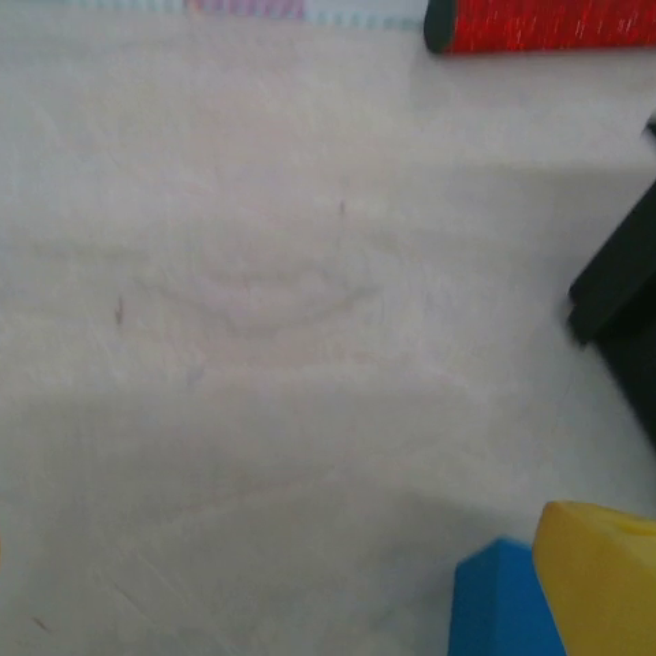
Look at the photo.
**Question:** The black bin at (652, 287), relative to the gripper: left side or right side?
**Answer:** right

